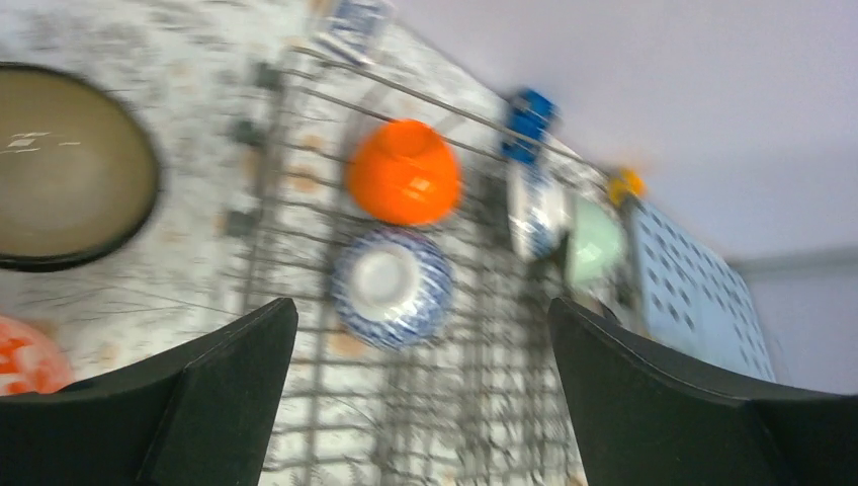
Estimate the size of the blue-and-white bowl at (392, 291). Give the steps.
True size ≈ 10.8 cm
Edges: (392, 227), (392, 348)
Size in the image = 348 - 227 = 121 px
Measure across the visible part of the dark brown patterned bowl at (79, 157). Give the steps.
True size ≈ 11.8 cm
Edges: (80, 79), (80, 264)
Size in the image = 264 - 79 = 185 px
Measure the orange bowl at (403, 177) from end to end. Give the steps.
True size ≈ 10.2 cm
Edges: (368, 138), (444, 215)
Size in the image = sqrt((444 - 368)^2 + (215 - 138)^2) = 108 px
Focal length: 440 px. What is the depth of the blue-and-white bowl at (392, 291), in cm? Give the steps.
Distance from the camera = focal length * true size / size in the image = 440 * 10.8 / 121 = 39.3 cm
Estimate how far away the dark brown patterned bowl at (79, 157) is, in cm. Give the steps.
Distance from the camera = focal length * true size / size in the image = 440 * 11.8 / 185 = 28.1 cm
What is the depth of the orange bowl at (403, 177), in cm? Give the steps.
Distance from the camera = focal length * true size / size in the image = 440 * 10.2 / 108 = 41.6 cm
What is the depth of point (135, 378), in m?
0.078
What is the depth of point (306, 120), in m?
0.437
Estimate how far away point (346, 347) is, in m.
0.421
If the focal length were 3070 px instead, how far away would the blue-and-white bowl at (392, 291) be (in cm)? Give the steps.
Distance from the camera = focal length * true size / size in the image = 3070 * 10.8 / 121 = 274.0 cm
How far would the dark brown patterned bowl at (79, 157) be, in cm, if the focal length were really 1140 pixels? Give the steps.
Distance from the camera = focal length * true size / size in the image = 1140 * 11.8 / 185 = 72.7 cm
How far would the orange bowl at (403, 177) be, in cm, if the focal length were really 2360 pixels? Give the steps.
Distance from the camera = focal length * true size / size in the image = 2360 * 10.2 / 108 = 222.9 cm
